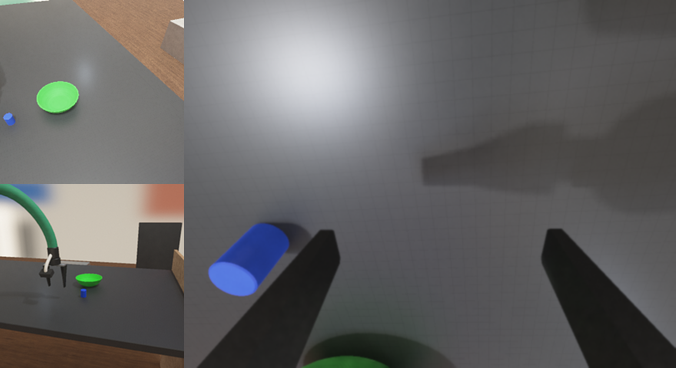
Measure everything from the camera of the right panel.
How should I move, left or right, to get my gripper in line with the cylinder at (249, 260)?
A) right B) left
B)
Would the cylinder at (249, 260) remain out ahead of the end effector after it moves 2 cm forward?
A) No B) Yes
B)
